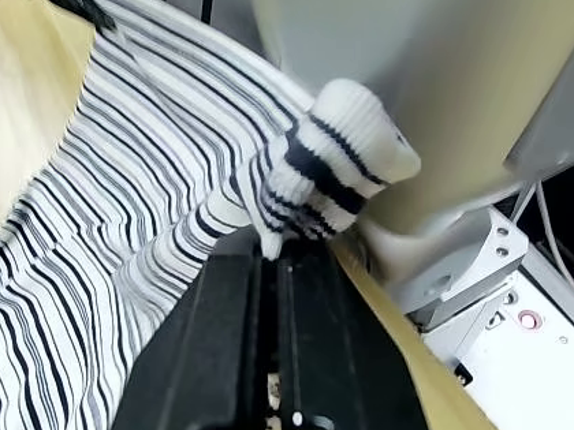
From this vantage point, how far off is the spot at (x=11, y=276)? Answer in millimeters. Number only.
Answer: 275
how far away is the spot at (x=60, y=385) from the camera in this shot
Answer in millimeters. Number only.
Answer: 218
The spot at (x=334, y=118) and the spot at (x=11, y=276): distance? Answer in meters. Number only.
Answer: 0.286
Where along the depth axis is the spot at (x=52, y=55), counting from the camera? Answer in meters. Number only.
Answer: 0.450
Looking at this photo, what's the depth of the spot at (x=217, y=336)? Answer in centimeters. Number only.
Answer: 6.2
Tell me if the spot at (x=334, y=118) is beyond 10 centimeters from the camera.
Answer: no
